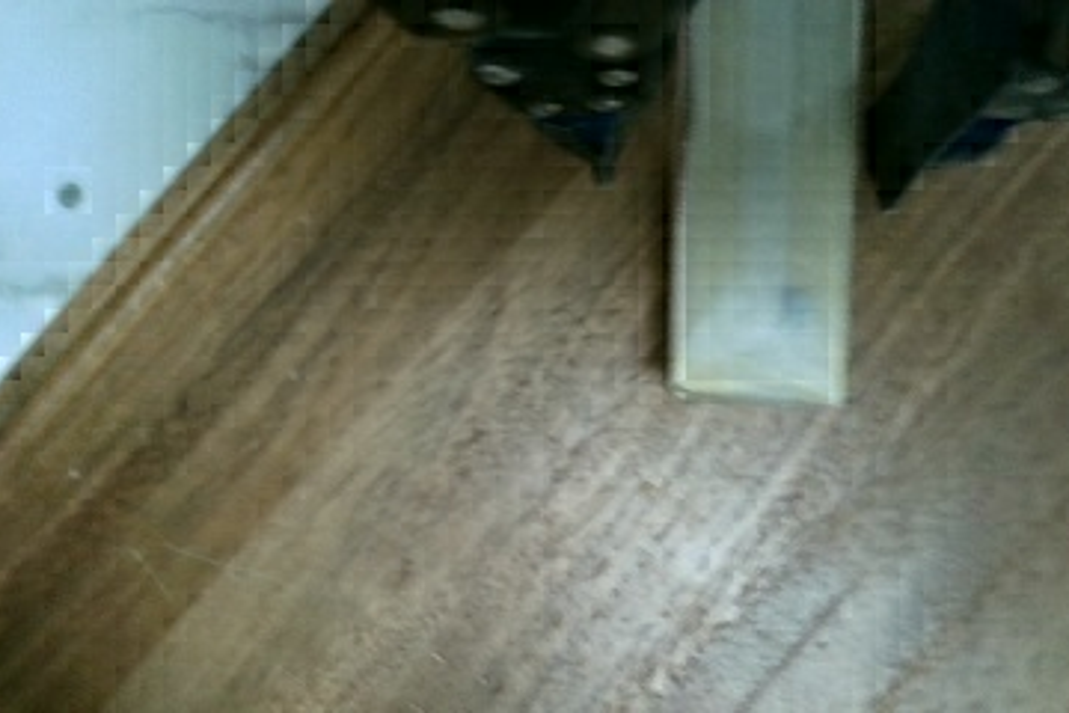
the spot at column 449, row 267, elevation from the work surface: 0 centimeters.
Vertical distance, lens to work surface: 20 centimeters.
